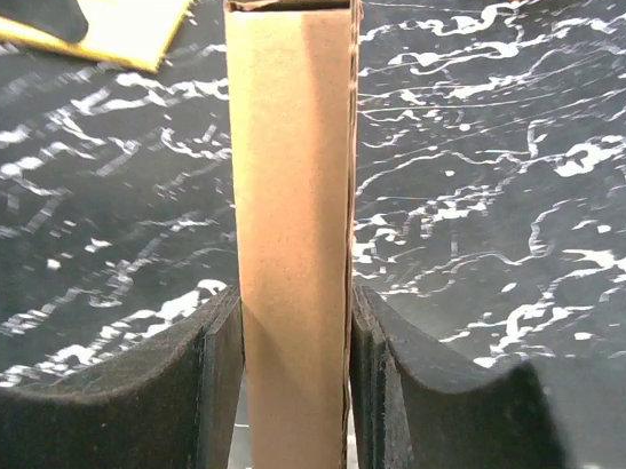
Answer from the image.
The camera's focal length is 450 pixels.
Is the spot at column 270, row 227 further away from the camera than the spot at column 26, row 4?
no
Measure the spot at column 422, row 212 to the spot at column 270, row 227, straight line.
254 mm
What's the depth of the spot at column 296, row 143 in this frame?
110 mm
